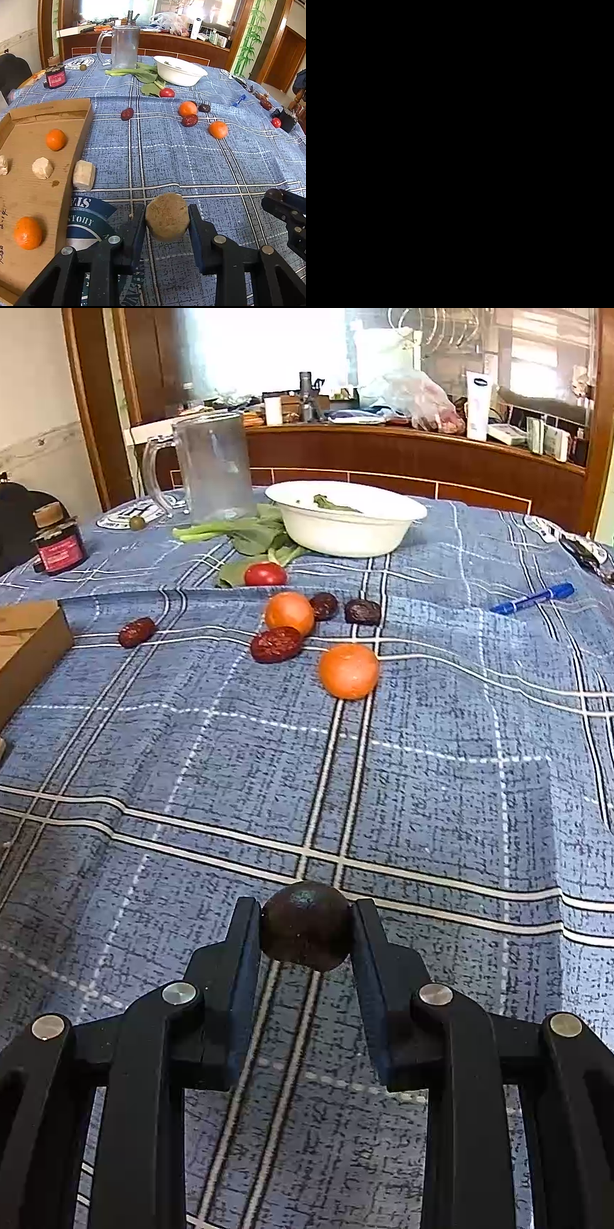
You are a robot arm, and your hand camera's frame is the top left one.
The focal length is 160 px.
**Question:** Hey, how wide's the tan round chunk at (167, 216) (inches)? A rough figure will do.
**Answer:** 1 in

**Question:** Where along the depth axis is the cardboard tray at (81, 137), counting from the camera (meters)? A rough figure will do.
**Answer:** 0.19 m

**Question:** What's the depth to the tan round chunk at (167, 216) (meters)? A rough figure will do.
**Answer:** 0.10 m

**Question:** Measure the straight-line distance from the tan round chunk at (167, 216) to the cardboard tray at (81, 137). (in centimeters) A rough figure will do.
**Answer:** 17 cm

